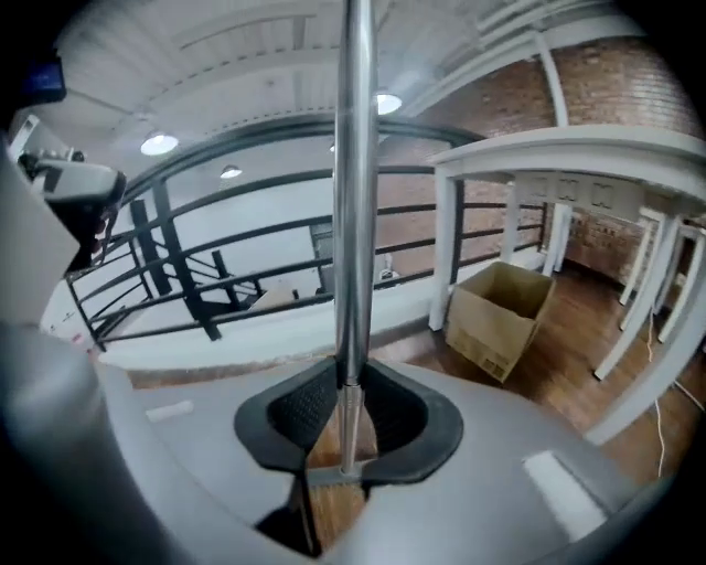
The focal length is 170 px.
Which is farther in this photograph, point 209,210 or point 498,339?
point 209,210

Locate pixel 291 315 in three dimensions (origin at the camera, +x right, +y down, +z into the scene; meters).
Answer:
(-0.299, 0.188, 0.768)

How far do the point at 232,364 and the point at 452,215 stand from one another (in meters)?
1.16

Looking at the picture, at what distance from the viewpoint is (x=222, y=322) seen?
0.67 metres

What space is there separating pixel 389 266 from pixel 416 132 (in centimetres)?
469.7

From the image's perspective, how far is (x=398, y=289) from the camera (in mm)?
886

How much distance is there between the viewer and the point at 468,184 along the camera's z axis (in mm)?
1928

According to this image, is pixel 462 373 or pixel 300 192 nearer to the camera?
pixel 462 373

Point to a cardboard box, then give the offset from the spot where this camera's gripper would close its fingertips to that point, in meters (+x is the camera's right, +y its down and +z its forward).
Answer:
[502, 315], offset (0.427, 0.057, 0.268)

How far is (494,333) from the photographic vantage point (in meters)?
0.40

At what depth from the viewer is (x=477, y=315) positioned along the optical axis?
0.45 m

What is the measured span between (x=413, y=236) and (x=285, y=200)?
3869mm

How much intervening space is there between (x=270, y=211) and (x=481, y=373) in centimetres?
565.7

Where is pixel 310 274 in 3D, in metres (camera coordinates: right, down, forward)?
(-1.589, -0.076, 6.028)

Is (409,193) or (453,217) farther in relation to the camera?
(409,193)

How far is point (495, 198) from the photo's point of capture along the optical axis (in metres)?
1.59

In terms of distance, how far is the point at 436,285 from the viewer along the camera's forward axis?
2.137 feet

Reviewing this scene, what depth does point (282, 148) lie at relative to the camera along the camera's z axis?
393.9cm
